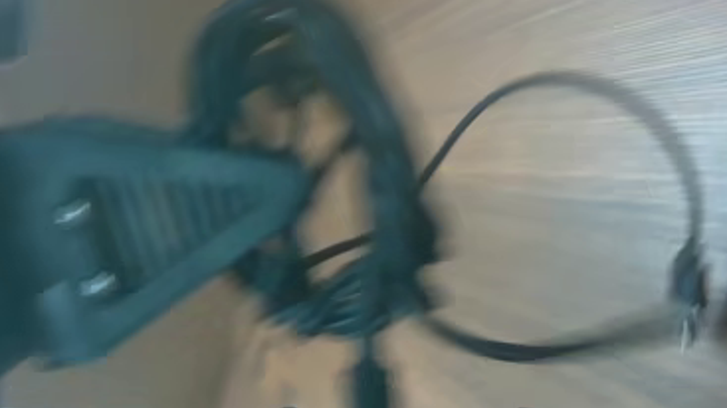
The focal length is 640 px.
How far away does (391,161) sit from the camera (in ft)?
0.511

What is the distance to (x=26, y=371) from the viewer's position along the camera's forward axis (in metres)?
0.882

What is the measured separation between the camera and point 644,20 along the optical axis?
28.9 centimetres

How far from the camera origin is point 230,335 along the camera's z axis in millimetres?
963

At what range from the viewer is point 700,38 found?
257 mm

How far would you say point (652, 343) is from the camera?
0.828 feet

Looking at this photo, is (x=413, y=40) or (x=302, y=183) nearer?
(x=302, y=183)

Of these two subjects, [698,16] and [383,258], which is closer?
[383,258]

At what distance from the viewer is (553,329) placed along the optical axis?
310 mm

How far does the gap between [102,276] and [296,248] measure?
0.053 meters

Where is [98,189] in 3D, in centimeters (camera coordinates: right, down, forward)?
(-7.0, -0.4, 17.6)

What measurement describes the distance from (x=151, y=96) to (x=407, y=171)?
0.807 m

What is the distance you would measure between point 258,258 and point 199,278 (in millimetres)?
18

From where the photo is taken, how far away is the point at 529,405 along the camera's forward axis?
1.042 ft

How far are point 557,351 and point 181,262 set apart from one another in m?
0.198

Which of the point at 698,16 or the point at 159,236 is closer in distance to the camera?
the point at 159,236

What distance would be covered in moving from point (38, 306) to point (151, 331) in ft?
2.595

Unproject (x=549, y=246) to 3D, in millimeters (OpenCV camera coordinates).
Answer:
(96, 22, 324)

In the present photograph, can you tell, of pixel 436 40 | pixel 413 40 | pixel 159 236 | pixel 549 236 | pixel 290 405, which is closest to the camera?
pixel 159 236

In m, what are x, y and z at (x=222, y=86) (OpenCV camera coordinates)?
(-0.039, -0.033, 0.184)

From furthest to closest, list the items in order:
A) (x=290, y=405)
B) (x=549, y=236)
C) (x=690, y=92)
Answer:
(x=290, y=405) > (x=549, y=236) > (x=690, y=92)

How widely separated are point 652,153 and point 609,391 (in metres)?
0.105

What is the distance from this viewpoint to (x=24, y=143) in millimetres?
169
